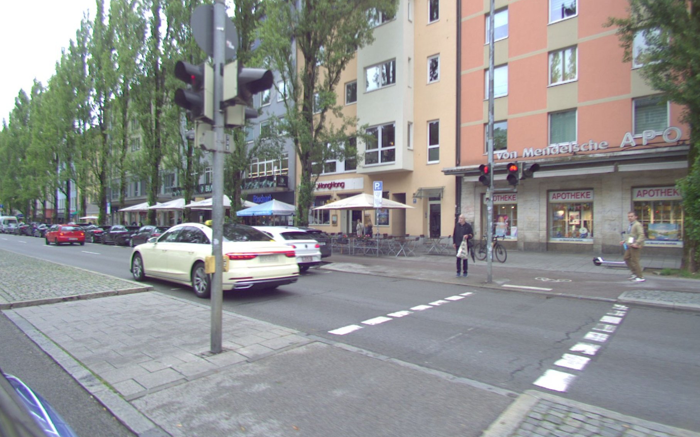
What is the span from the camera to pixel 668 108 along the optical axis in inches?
615

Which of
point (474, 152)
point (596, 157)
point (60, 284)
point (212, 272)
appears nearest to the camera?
point (212, 272)

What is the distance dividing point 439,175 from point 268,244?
55.6ft

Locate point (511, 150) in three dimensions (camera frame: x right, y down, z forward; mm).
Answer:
(8175, -3335, 19588)

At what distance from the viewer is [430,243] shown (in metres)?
23.0

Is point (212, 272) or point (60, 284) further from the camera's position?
point (60, 284)

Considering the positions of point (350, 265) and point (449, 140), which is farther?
point (449, 140)

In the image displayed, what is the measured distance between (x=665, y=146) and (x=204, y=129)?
16603mm

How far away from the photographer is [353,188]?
2680 cm

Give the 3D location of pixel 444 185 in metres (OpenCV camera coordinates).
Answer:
(5.47, -1.83, 22.18)

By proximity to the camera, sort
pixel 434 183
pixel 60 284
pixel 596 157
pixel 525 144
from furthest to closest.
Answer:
pixel 434 183
pixel 525 144
pixel 596 157
pixel 60 284

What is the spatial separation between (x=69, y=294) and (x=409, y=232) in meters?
18.8

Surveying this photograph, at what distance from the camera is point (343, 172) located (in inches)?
1084

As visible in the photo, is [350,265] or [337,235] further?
[337,235]

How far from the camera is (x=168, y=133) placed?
1381 inches

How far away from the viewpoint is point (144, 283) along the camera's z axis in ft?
30.8

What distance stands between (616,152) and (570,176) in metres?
2.79

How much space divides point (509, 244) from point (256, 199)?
71.6 feet

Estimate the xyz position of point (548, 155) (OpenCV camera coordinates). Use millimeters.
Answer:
(9461, -2895, 18415)

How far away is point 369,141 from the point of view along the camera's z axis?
21.2m

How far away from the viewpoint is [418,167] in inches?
919

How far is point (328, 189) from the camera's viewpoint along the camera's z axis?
28212 mm

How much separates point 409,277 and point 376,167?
530 inches
